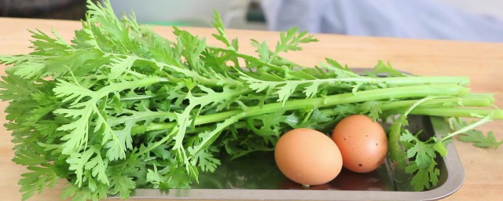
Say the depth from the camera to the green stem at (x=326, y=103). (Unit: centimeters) 72.5 cm
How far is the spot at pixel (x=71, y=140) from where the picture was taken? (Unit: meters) 0.619 m
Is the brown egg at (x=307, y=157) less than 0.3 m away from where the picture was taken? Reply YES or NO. NO
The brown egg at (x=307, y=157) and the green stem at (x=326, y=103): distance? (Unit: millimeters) 57 mm
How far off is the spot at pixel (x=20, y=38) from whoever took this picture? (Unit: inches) 34.9 in
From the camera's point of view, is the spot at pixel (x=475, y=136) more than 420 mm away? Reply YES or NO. YES
